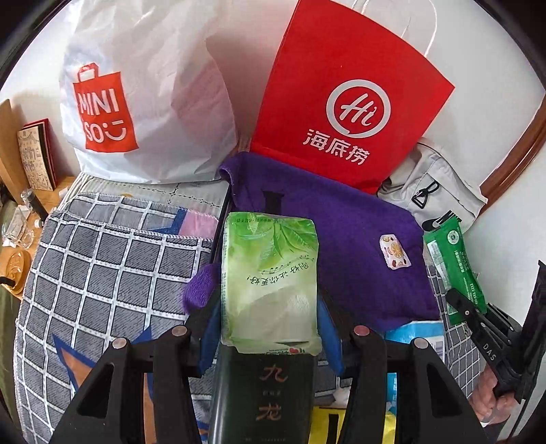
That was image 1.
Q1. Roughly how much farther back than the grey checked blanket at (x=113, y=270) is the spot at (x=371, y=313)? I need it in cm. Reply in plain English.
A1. Subtracting the depth of the grey checked blanket at (x=113, y=270) from that of the spot at (x=371, y=313) gives 6 centimeters.

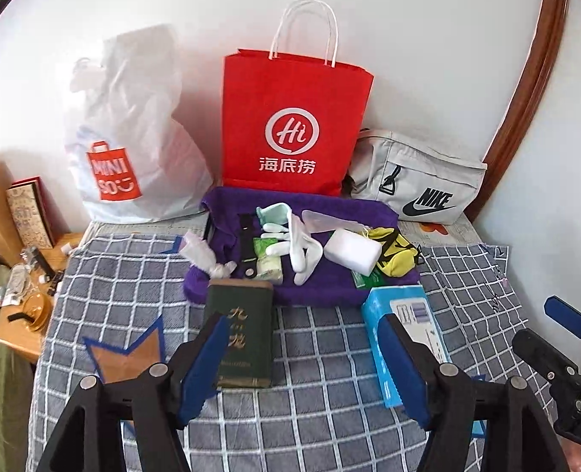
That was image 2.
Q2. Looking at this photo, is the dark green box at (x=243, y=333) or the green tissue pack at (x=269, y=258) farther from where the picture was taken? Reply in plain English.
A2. Comparing the green tissue pack at (x=269, y=258) and the dark green box at (x=243, y=333), the more distant object is the green tissue pack.

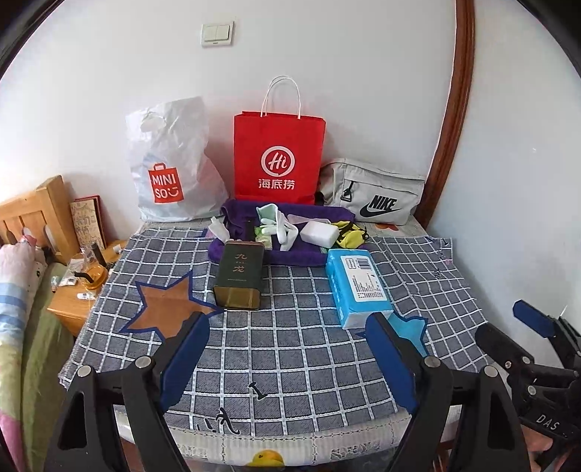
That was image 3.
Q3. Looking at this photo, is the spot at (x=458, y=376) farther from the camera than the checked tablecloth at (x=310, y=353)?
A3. no

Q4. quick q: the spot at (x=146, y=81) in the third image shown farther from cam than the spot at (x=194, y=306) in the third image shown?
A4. yes

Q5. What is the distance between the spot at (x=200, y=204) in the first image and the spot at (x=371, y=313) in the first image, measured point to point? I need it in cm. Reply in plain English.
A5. Measured point to point, the spot at (x=200, y=204) in the first image and the spot at (x=371, y=313) in the first image are 27 centimeters apart.

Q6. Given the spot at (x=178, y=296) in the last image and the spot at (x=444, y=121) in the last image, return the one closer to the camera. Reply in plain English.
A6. In the depth comparison of the spot at (x=178, y=296) in the last image and the spot at (x=444, y=121) in the last image, the closer one is the spot at (x=178, y=296) in the last image.

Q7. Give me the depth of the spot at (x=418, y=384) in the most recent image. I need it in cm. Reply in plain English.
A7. The camera sees the spot at (x=418, y=384) in the most recent image at a depth of 6 centimeters.

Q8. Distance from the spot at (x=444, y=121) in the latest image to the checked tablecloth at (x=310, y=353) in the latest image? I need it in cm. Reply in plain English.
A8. The actual distance between the checked tablecloth at (x=310, y=353) in the latest image and the spot at (x=444, y=121) in the latest image is close to 89 centimeters.

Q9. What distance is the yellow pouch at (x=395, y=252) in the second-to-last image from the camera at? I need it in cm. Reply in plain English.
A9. The camera sees the yellow pouch at (x=395, y=252) in the second-to-last image at a depth of 41 centimeters.

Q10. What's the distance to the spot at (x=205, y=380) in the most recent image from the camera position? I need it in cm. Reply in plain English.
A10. The spot at (x=205, y=380) in the most recent image lies at roughly 27 centimeters from the camera.

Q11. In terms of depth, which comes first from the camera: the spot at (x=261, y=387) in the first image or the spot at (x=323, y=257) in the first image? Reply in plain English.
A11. Comparing how far the spot at (x=261, y=387) in the first image and the spot at (x=323, y=257) in the first image are from the camera, the nearer is the spot at (x=261, y=387) in the first image.

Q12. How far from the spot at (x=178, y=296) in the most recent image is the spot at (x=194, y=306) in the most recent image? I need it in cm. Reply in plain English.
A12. In the real scene, the spot at (x=194, y=306) in the most recent image and the spot at (x=178, y=296) in the most recent image are separated by 4 centimeters, point to point.

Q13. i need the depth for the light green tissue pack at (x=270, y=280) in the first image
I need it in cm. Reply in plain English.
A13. From the lens, the light green tissue pack at (x=270, y=280) in the first image is about 11 centimeters away.

